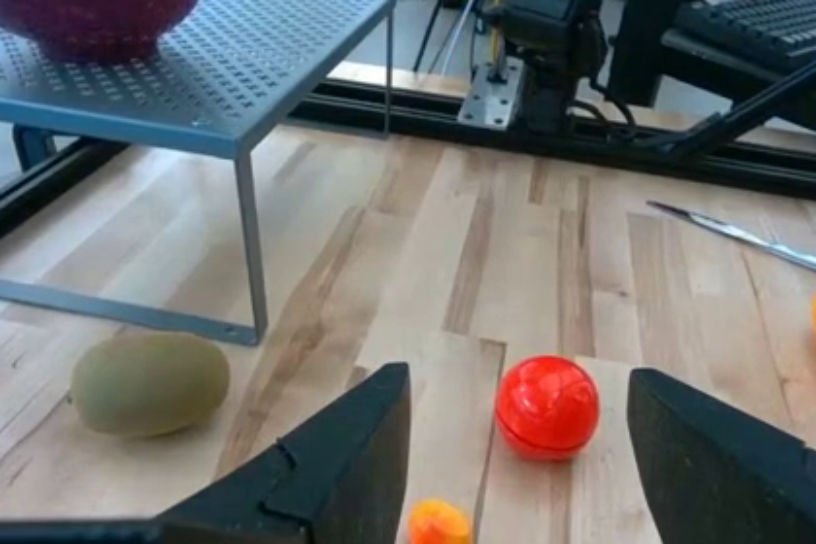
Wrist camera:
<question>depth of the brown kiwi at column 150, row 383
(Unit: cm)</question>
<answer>29</answer>
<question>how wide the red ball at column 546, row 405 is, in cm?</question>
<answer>5</answer>
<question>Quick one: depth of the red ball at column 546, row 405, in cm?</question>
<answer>31</answer>
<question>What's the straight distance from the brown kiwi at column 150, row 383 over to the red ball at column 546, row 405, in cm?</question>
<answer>19</answer>
